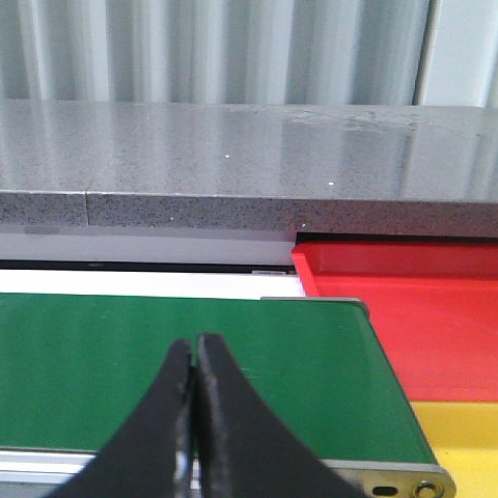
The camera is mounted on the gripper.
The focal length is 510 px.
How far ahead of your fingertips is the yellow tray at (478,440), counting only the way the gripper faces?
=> Approx. 17.1 cm
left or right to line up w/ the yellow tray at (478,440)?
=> Right
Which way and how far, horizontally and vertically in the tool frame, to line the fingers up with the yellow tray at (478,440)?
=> 18.2 cm right / 17.1 cm down
